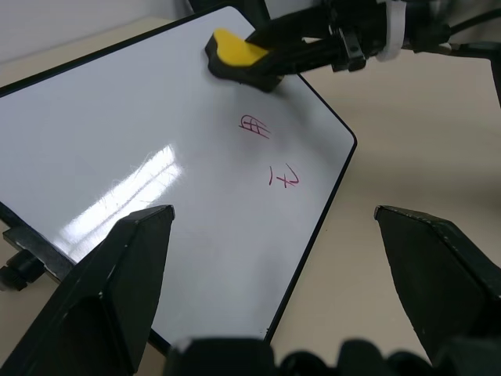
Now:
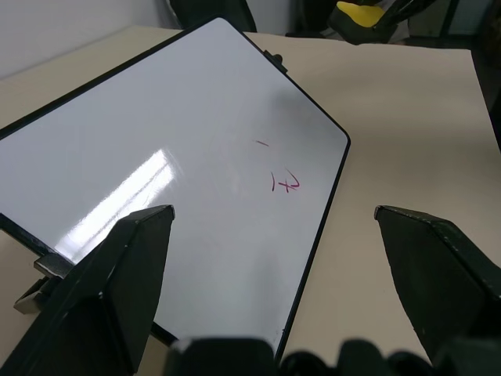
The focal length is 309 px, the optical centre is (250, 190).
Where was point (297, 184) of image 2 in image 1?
[297, 180]
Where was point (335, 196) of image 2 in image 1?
[336, 196]
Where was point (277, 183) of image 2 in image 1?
[275, 178]
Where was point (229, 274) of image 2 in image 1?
[217, 266]
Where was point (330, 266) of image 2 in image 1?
[325, 267]
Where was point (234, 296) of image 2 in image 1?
[220, 289]
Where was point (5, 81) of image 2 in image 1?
[16, 62]
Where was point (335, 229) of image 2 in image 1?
[333, 230]
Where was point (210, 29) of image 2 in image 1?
[219, 17]
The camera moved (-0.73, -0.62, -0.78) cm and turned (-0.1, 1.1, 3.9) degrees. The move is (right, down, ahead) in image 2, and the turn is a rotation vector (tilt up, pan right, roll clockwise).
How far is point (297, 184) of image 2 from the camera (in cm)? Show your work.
Same point in image 1: (297, 180)
Lens distortion: small
Without the rotation = (297, 180) rotated by (0.1, -1.1, -3.9) degrees = (290, 177)
Shift in x = 290 - 297 = -7 px, too small to triangulate
Estimated depth: about 26.4 cm
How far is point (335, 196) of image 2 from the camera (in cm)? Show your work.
Same point in image 1: (336, 196)
Lens distortion: small
Without the rotation = (336, 196) rotated by (0.1, -1.1, -3.9) degrees = (330, 190)
Shift in y = 190 - 196 = -6 px, too small to triangulate
Estimated depth: about 29.6 cm
